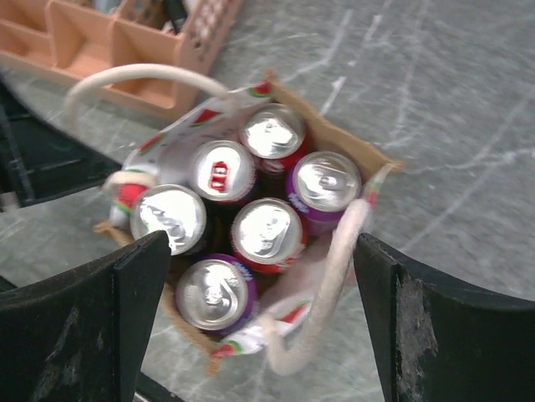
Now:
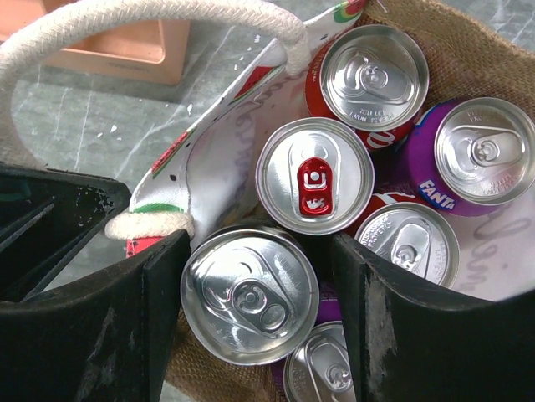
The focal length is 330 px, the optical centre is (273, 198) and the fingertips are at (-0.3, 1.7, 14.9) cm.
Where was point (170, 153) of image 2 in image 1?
[151, 144]
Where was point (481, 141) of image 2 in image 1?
[326, 175]
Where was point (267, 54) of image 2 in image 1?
[211, 103]
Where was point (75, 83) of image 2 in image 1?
[116, 112]
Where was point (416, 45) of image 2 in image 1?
[302, 119]
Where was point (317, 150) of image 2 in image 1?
[225, 156]
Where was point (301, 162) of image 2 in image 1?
[215, 162]
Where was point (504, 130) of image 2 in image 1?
[341, 172]
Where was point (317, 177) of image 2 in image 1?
[221, 170]
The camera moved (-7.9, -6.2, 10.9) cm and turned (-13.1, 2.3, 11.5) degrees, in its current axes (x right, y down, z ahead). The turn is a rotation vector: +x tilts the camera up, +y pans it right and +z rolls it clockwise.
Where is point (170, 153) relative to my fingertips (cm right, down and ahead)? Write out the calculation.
Same point in image 1: (151, 144)
Lens distortion: small
With the camera's turn undone = (151, 144) rotated by (13.1, -2.3, -11.5) degrees = (111, 91)
Parallax in y = 91 - 153 = -62 px
Pixels from centre = 91 - 198 = -107 px
Depth = (focal length * move down - pixels from centre * move ahead) / parallax = (330 * (-6.2) - (-107) * 10.9) / (-62) = (-2046 - (-1166.3)) / (-62) = -879.7 / (-62) = 14.2 cm
Right of the camera = (x - centre x) * depth / focal length = (170 - 273) * 14.2 / 330 = -4.4 cm
Down from the camera = (y - centre y) * depth / focal length = (153 - 198) * 14.2 / 330 = -1.9 cm
From the fingertips = (right, down, depth) - fingertips = (-4.4, -1.9, 14.2) - (-0.3, 1.7, 14.9) = (-4.1, -3.6, -0.7) cm
Between the fingers? no
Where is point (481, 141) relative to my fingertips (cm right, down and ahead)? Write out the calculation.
Same point in image 1: (326, 175)
Lens distortion: small
With the camera's turn undone = (326, 175) rotated by (13.1, -2.3, -11.5) degrees = (301, 88)
Parallax in x = 301 - 481 = -180 px
Pixels from centre = 301 - 273 = 28 px
Depth = (focal length * move right - pixels from centre * move ahead) / parallax = (330 * (-7.9) - 28 * 10.9) / (-180) = (-2607 - 305.2) / (-180) = -2912.2 / (-180) = 16.2 cm
Right of the camera = (x - centre x) * depth / focal length = (481 - 273) * 16.2 / 330 = 10.2 cm
Down from the camera = (y - centre y) * depth / focal length = (141 - 198) * 16.2 / 330 = -2.8 cm
From the fingertips = (right, down, depth) - fingertips = (10.2, -2.8, 16.2) - (-0.3, 1.7, 14.9) = (10.5, -4.5, 1.3) cm
Between the fingers? no
